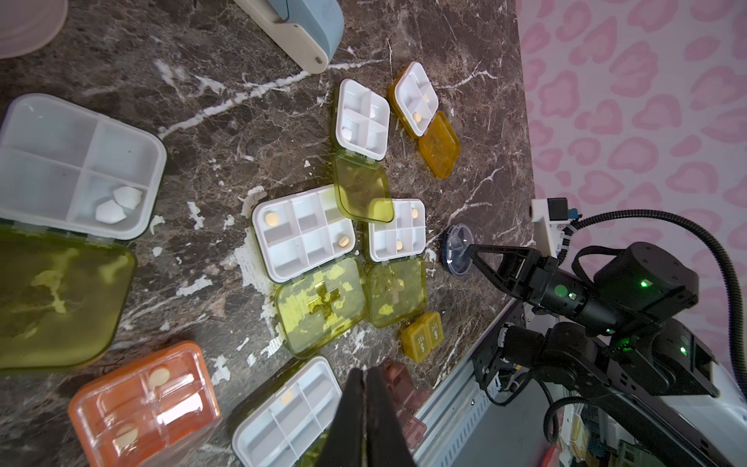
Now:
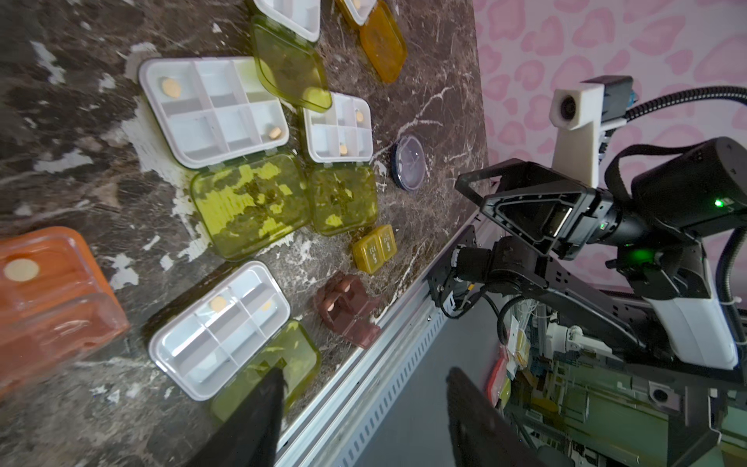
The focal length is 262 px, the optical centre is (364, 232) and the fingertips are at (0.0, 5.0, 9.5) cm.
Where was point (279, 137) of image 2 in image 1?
[347, 245]
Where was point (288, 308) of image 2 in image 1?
[340, 395]
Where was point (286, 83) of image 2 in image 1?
[355, 196]
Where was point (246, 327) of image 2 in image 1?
[306, 417]
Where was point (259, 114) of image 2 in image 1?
[333, 228]
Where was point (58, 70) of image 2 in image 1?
[200, 218]
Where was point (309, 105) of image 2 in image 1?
[375, 221]
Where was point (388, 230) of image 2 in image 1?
[436, 318]
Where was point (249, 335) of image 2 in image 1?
[306, 423]
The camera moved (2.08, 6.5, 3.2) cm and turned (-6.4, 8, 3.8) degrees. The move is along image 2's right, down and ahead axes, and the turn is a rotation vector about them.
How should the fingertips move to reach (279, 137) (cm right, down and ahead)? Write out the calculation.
Same point in image 1: (347, 245)
Lens distortion: small, but non-square pixels can throw off triangulation
Depth by eye ≈ 23.4 cm
Right of the camera ≈ -7.6 cm
Down from the camera ≈ -8.0 cm
Offset = (right, down, depth) − fingertips = (-7.6, -8.0, 23.4) − (0.0, 5.0, 9.5) = (-7.6, -13.0, 13.9) cm
If I closed now, would that point be between the fingertips? no
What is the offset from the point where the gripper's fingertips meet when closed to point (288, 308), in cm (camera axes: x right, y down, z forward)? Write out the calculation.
Same point in image 1: (340, 395)
Lens distortion: small, but non-square pixels can throw off triangulation
Depth by eye ≈ 24.9 cm
Right of the camera ≈ -7.3 cm
Down from the camera ≈ 6.7 cm
Offset = (right, down, depth) − fingertips = (-7.3, 6.7, 24.9) − (0.0, 5.0, 9.5) = (-7.3, 1.7, 15.4) cm
If I closed now, would that point be between the fingertips? no
